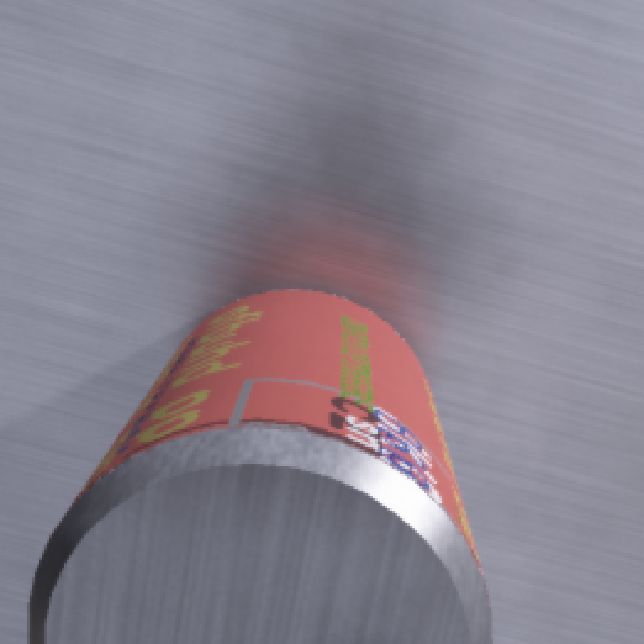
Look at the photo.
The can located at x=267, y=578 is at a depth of 135 millimetres.
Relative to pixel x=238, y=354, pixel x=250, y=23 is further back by 47 millimetres.
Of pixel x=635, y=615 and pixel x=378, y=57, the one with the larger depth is pixel x=635, y=615.
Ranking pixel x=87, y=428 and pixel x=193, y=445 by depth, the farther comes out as pixel x=87, y=428.
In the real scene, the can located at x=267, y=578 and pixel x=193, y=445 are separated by 23 millimetres, point to point.
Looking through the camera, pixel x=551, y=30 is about 220 millimetres away.
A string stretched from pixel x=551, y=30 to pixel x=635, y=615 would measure 162 millimetres.
